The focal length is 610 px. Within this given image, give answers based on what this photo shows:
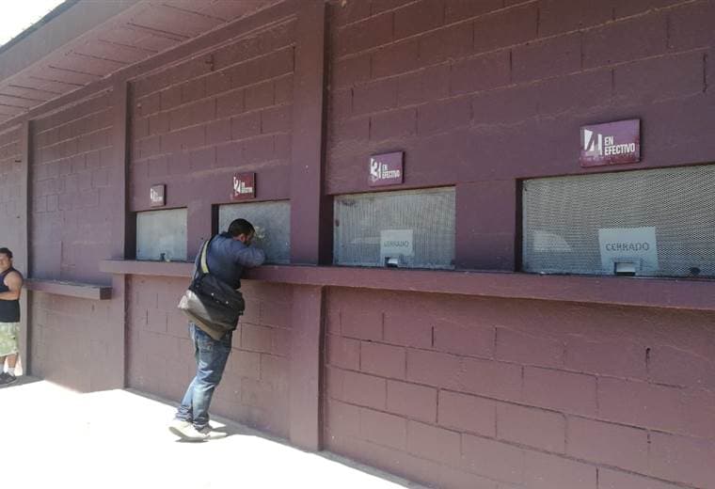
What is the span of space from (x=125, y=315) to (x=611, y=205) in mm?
5370

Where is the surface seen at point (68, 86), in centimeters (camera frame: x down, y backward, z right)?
(-197, -757, -360)

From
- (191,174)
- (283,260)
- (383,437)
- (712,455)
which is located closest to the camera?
(712,455)

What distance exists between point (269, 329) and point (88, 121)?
4.35 m

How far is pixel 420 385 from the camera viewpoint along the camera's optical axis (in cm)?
387

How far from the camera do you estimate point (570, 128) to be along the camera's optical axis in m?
3.24

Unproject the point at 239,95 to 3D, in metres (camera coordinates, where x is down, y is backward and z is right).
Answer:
(-1.33, -5.41, -1.05)

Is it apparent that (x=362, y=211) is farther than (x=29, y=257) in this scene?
No

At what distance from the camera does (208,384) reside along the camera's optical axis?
15.6 ft

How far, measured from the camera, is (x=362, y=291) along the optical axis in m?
4.24

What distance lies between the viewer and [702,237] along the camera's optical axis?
113 inches

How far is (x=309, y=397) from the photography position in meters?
4.51

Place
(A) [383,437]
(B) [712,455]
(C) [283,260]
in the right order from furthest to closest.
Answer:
(C) [283,260]
(A) [383,437]
(B) [712,455]

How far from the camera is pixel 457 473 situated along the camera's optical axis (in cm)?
364

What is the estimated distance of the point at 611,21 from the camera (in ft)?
10.2

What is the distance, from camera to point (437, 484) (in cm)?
375

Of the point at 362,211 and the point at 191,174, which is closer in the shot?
the point at 362,211

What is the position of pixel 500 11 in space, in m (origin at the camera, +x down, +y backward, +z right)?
(-1.36, -3.56, 0.84)

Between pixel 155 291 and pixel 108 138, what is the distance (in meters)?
2.15

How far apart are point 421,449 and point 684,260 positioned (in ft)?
6.33

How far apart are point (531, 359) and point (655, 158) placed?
122 centimetres

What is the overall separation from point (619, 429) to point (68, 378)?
23.2ft

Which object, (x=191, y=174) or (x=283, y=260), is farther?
(x=191, y=174)
